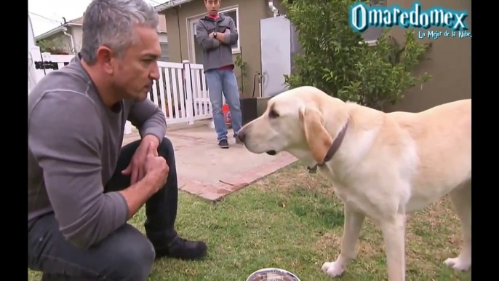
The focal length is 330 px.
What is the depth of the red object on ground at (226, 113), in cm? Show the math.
Endpoints: (225, 103), (228, 124)
True size ≈ 40.3 cm
Size in the image = √((228 - 225)² + (124 - 103)²) = 21 px
Depth = focal length × true size / size in the image = 330 × 40.3 / 21 = 633.3 cm
